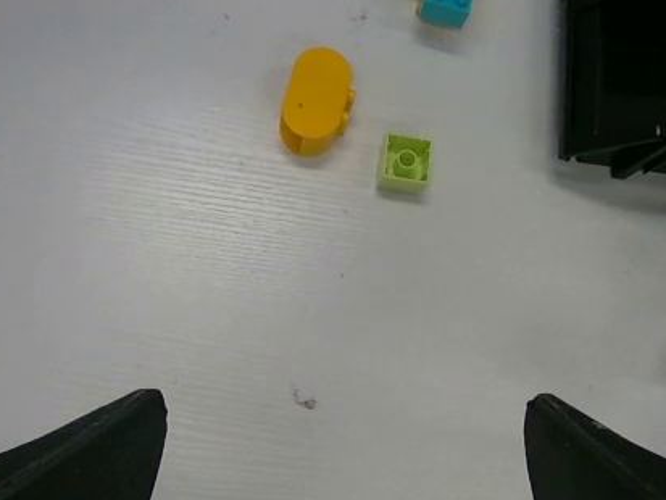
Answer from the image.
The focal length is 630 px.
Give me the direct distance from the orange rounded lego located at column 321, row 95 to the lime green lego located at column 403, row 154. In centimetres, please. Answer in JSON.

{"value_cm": 6.4}

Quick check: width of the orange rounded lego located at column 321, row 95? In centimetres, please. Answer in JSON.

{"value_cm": 4.1}

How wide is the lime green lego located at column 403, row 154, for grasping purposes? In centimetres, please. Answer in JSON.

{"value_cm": 3.2}

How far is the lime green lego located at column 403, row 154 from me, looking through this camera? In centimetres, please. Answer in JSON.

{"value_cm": 41.4}

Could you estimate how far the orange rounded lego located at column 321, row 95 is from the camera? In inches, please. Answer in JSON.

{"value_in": 15.6}

